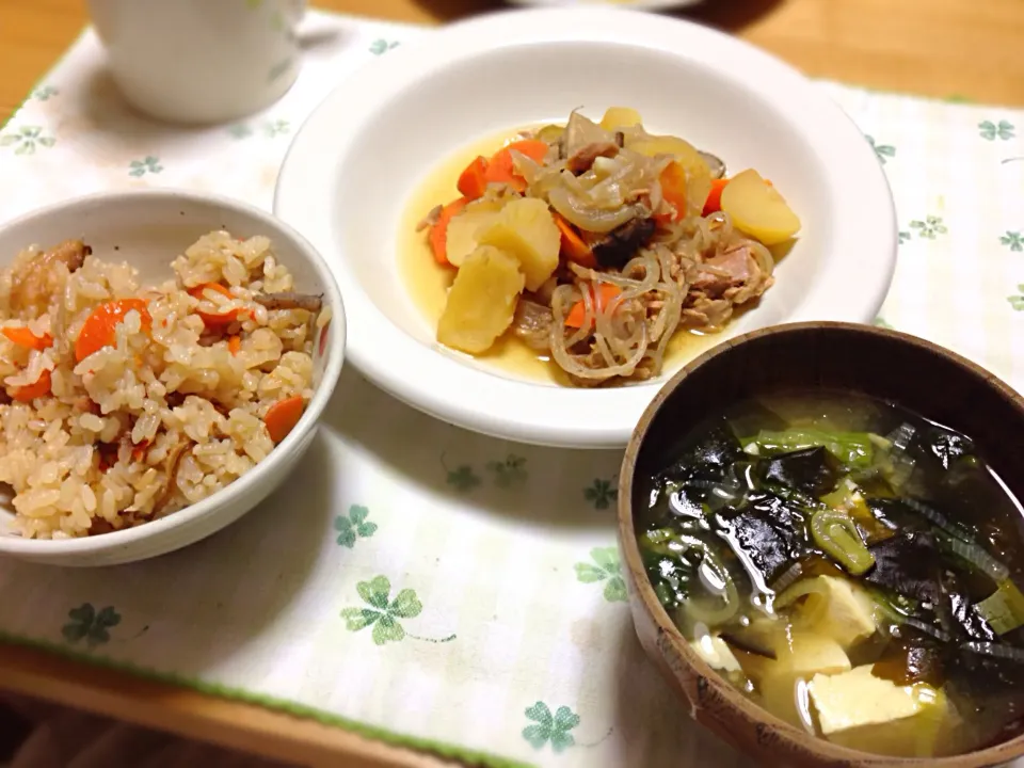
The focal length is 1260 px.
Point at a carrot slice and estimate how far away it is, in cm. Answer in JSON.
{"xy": [108, 325], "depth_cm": 34.1}
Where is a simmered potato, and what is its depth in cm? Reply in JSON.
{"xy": [481, 300], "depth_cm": 42.5}
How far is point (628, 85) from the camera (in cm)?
49.9
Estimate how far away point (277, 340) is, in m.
0.360
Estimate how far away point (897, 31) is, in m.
0.538
